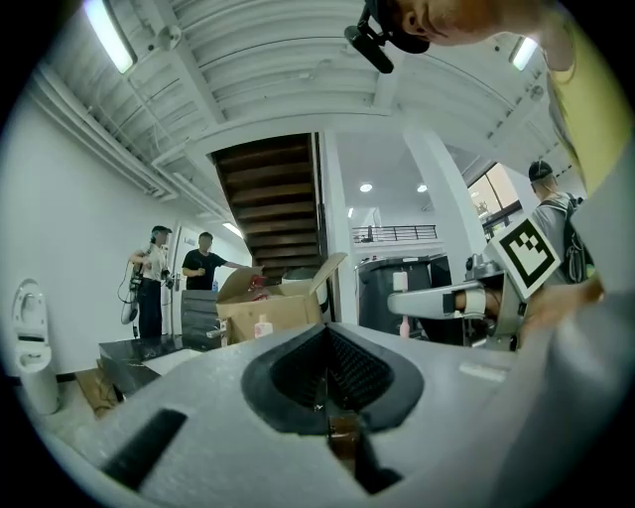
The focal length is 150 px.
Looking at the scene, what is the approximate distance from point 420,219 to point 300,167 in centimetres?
768.7

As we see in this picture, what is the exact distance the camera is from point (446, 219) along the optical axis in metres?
0.926

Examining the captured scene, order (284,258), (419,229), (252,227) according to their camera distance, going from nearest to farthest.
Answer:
(252,227), (284,258), (419,229)

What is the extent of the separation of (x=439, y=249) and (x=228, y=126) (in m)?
8.851

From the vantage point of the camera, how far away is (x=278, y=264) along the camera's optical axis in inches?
108.41

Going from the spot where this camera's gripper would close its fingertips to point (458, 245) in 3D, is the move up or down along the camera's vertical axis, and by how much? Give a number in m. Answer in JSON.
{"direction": "up", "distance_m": 0.099}

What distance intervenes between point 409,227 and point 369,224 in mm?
2168

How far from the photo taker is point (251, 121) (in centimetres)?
108.7

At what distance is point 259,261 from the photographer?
2.756 meters

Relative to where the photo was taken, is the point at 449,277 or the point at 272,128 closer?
the point at 449,277

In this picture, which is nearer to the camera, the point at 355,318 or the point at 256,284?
the point at 355,318

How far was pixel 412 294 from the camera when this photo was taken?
152 millimetres

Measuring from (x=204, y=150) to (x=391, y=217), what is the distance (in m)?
7.589

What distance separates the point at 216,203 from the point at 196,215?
76.2 centimetres

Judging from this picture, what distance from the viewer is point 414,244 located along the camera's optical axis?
21.251 feet

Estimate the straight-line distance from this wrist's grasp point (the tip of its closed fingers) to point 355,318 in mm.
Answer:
871

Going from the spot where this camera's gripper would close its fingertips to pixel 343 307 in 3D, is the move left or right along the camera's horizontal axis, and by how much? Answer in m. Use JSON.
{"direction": "right", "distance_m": 0.138}

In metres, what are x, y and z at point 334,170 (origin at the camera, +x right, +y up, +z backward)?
(0.122, 0.683, -1.153)

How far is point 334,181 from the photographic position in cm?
112.2

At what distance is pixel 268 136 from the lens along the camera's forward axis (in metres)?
1.284

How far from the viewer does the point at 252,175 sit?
1.710m

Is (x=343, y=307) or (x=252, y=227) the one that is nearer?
(x=343, y=307)

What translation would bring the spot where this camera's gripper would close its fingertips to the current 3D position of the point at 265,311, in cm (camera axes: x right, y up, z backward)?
(-26.6, -22.5, -54.5)

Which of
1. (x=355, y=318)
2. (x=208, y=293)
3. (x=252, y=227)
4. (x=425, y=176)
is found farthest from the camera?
(x=252, y=227)

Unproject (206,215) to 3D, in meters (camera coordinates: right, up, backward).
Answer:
(-2.320, 0.745, -2.601)

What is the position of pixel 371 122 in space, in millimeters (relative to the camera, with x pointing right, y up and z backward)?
(506, 1282, -1164)

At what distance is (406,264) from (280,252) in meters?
2.089
